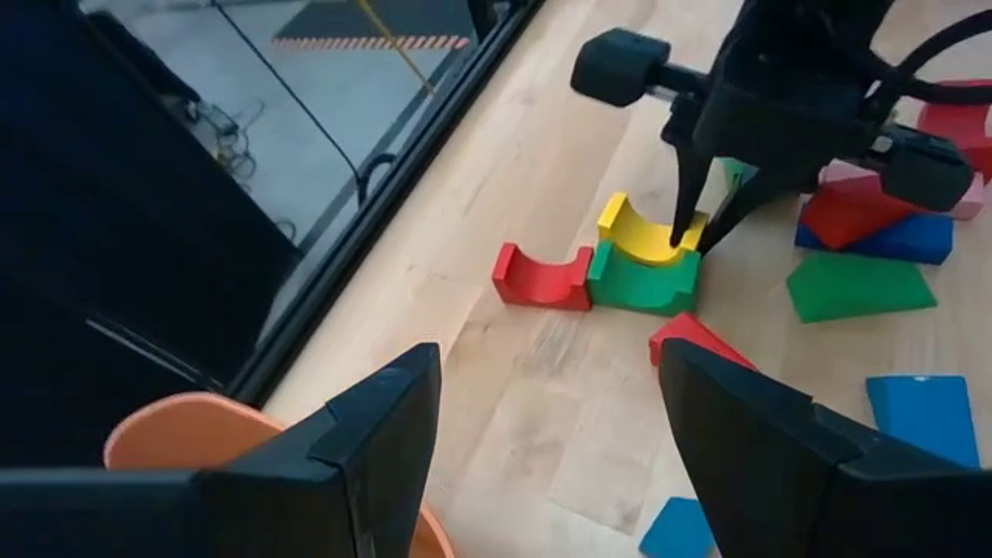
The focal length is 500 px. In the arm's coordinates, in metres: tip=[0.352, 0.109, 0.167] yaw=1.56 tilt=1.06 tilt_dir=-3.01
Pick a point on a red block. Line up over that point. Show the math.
Red block: pixel (535, 284)
Where the gripper would land: (612, 548)
Error right in the image ≈ -0.027 m
Error up in the image ≈ 0.154 m
Image right, in the arm's axes = (cos(yaw), sin(yaw)) = (cos(1.56), sin(1.56)) = (0.011, 1.000)
Image up, in the arm's axes = (-sin(yaw), cos(yaw)) = (-1.000, 0.011)
Move = error right · image right + error up · image up = -0.027 · (0.011, 1.000) + 0.154 · (-1.000, 0.011) = (-0.154, -0.025) m
Target = tip + move = (0.352, 0.109) + (-0.154, -0.025) = (0.198, 0.084) m
Length of the move = √((-0.154)² + (-0.025)²) = 0.156 m
Lined up to begin with (within 0.02 m)? 0.156 ≥ 0.02, so no
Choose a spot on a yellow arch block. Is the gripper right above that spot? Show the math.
Yellow arch block: pixel (639, 237)
Where the gripper would land: (612, 548)
Error right in the image ≈ 0.043 m
Error up in the image ≈ 0.170 m
Image right, in the arm's axes = (cos(yaw), sin(yaw)) = (cos(1.56), sin(1.56)) = (0.011, 1.000)
Image up, in the arm's axes = (-sin(yaw), cos(yaw)) = (-1.000, 0.011)
Move = error right · image right + error up · image up = 0.043 · (0.011, 1.000) + 0.170 · (-1.000, 0.011) = (-0.170, 0.045) m
Target = tip + move = (0.352, 0.109) + (-0.170, 0.045) = (0.182, 0.154) m
Length of the move = √((-0.170)² + 0.045²) = 0.176 m
Lined up (within 0.02 m)? 0.176 ≥ 0.02, so no
